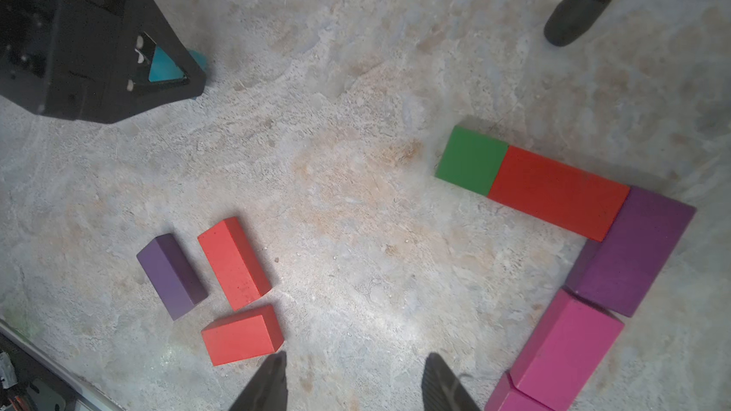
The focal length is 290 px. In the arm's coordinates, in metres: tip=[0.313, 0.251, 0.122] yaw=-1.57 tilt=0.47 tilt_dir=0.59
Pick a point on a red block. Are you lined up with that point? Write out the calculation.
Red block: pixel (231, 256)
Going straight down, the gripper lands at: (398, 264)
Gap right in the image ≈ -0.123 m
Gap up in the image ≈ -0.001 m
Image right, in the arm's axes = (cos(yaw), sin(yaw)) = (cos(-1.57), sin(-1.57)) = (0.001, -1.000)
Image up, in the arm's axes = (-sin(yaw), cos(yaw)) = (1.000, 0.001)
Move = gap right * image right + gap up * image up = -0.123 * (0.001, -1.000) + (-0.001) * (1.000, 0.001) = (-0.001, 0.123) m
Target = tip + move = (0.313, 0.251) + (-0.001, 0.123) = (0.312, 0.374) m
Distance to move = sqrt((-0.001)^2 + 0.123^2) = 0.123 m
Lined up (within 0.02 m)? 0.123 >= 0.02, so no
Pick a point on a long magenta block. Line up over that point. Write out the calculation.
Long magenta block: pixel (578, 329)
Going straight down, the gripper lands at: (398, 264)
Gap right in the image ≈ 0.103 m
Gap up in the image ≈ -0.022 m
Image right, in the arm's axes = (cos(yaw), sin(yaw)) = (cos(-1.57), sin(-1.57)) = (0.001, -1.000)
Image up, in the arm's axes = (-sin(yaw), cos(yaw)) = (1.000, 0.001)
Move = gap right * image right + gap up * image up = 0.103 * (0.001, -1.000) + (-0.022) * (1.000, 0.001) = (-0.022, -0.103) m
Target = tip + move = (0.313, 0.251) + (-0.022, -0.103) = (0.291, 0.148) m
Distance to move = sqrt((-0.022)^2 + (-0.103)^2) = 0.105 m
Lined up to begin with (within 0.02 m)? 0.105 >= 0.02, so no
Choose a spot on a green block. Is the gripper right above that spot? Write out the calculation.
Green block: pixel (474, 154)
Going straight down, the gripper lands at: (398, 264)
Gap right in the image ≈ 0.045 m
Gap up in the image ≈ 0.068 m
Image right, in the arm's axes = (cos(yaw), sin(yaw)) = (cos(-1.57), sin(-1.57)) = (0.001, -1.000)
Image up, in the arm's axes = (-sin(yaw), cos(yaw)) = (1.000, 0.001)
Move = gap right * image right + gap up * image up = 0.045 * (0.001, -1.000) + 0.068 * (1.000, 0.001) = (0.068, -0.045) m
Target = tip + move = (0.313, 0.251) + (0.068, -0.045) = (0.381, 0.206) m
Distance to move = sqrt(0.068^2 + (-0.045)^2) = 0.082 m
Lined up (within 0.02 m)? 0.082 >= 0.02, so no
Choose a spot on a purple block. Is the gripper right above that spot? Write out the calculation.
Purple block: pixel (615, 270)
Going straight down, the gripper lands at: (398, 264)
Gap right in the image ≈ 0.117 m
Gap up in the image ≈ 0.011 m (measured in the arm's xy plane; from this camera angle, the point appears below the landing spot)
Image right, in the arm's axes = (cos(yaw), sin(yaw)) = (cos(-1.57), sin(-1.57)) = (0.001, -1.000)
Image up, in the arm's axes = (-sin(yaw), cos(yaw)) = (1.000, 0.001)
Move = gap right * image right + gap up * image up = 0.117 * (0.001, -1.000) + 0.011 * (1.000, 0.001) = (0.011, -0.117) m
Target = tip + move = (0.313, 0.251) + (0.011, -0.117) = (0.324, 0.134) m
Distance to move = sqrt(0.011^2 + (-0.117)^2) = 0.118 m
Lined up (within 0.02 m)? 0.118 >= 0.02, so no
